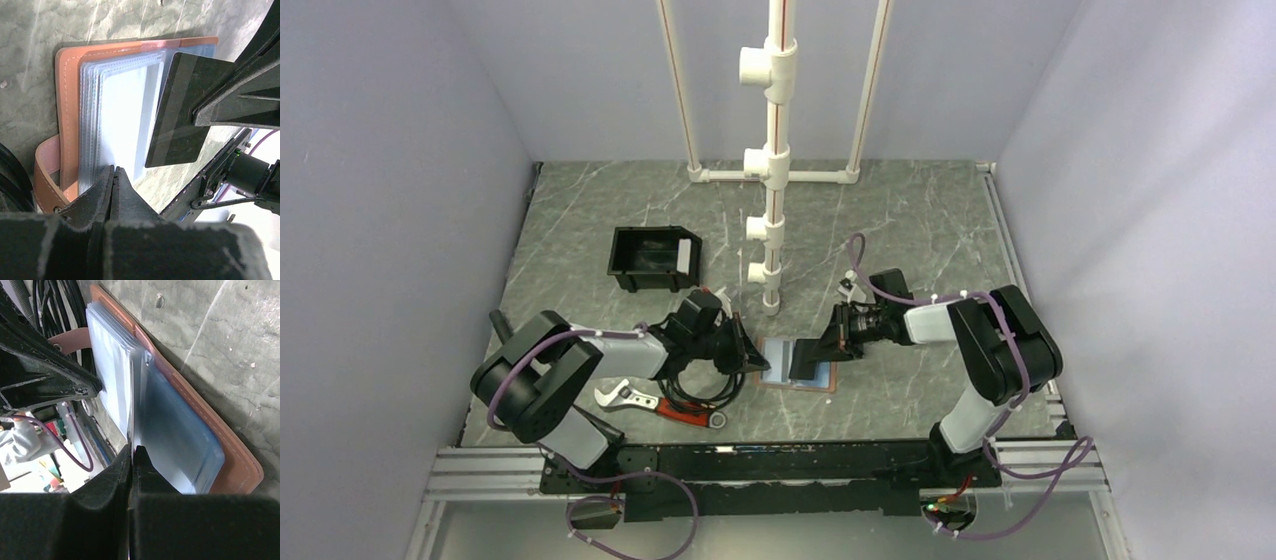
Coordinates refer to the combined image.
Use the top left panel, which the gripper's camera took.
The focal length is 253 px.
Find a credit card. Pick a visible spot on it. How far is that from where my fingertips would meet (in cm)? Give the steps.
Where the fingertips would meet: pixel (115, 171), depth: about 14.9 cm
Credit card: pixel (173, 117), depth: about 18.1 cm
Ahead = object depth - fingertip depth = 18.1 - 14.9 = 3.2 cm
Right of the fingertips: about 4.1 cm
Down from the fingertips: about -3.5 cm
Distance = sqrt(ahead^2 + right^2 + down^2) = sqrt(3.2^2 + 4.1^2 + (-3.5)^2) = 6.3 cm
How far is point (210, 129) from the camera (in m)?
0.324
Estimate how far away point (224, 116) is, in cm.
19.0
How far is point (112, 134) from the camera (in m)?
0.140
